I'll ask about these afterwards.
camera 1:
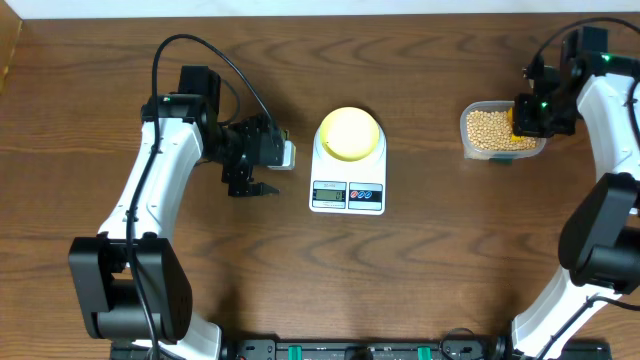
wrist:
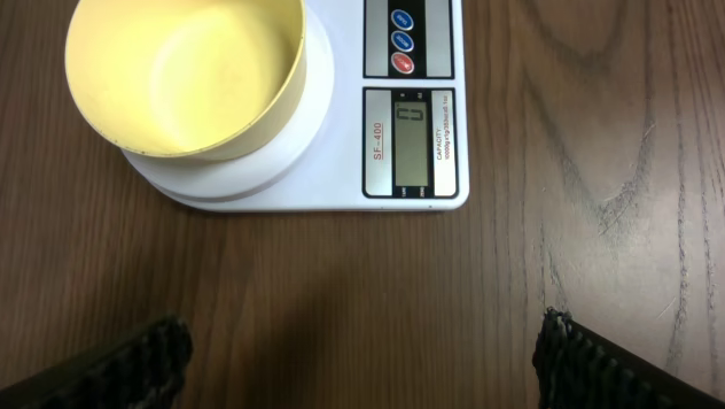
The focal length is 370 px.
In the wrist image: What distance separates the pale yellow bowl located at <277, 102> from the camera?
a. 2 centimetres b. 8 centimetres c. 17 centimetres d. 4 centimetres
c.

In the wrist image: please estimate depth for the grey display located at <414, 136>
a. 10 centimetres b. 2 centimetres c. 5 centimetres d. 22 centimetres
d.

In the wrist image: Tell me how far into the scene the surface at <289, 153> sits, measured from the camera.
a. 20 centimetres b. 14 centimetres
a.

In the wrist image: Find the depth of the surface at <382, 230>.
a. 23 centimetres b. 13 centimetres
a.

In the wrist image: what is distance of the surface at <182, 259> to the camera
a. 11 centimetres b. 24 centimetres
b.

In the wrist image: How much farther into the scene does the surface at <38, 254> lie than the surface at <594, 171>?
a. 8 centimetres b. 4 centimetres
b.

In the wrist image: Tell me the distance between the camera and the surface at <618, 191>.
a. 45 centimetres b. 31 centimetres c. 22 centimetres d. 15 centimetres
c.

